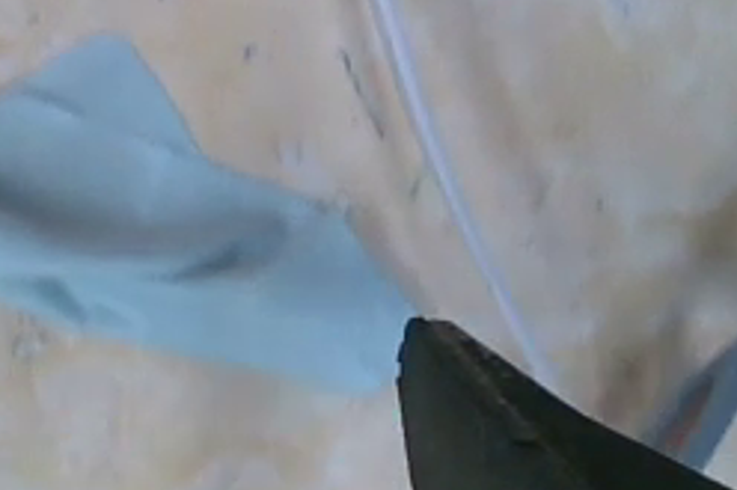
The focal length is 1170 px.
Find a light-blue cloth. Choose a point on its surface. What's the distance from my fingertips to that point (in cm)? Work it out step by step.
Where the fingertips would meet: at (172, 340), depth ≈ 14.9 cm
Light-blue cloth: at (72, 200), depth ≈ 28.7 cm
Ahead = object depth - fingertip depth = 28.7 - 14.9 = 13.8 cm
Right of the fingertips ≈ -2.8 cm
Down from the fingertips ≈ -1.6 cm
Total distance = √(ahead² + right² + down²) = √(13.8² + (-2.8)² + (-1.6)²) = 14.2 cm
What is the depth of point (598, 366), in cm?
27.0
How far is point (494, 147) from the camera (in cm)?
28.0
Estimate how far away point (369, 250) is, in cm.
27.9
